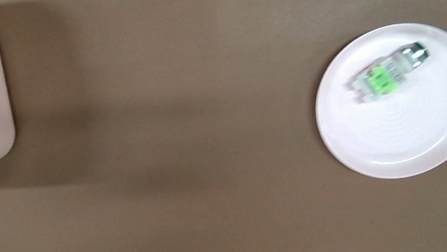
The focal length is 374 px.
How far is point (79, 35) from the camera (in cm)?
49.3
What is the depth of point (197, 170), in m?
0.512
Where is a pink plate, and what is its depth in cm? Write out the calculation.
Pixel: (430, 141)
Edges: (366, 34), (433, 168)
Span in pixels = √((433 − 366)² + (168 − 34)²) = 150 px
True span ≈ 18.3 cm
Depth = focal length × true span / span in pixels = 374 × 18.3 / 150 = 45.6 cm
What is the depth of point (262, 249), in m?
0.525
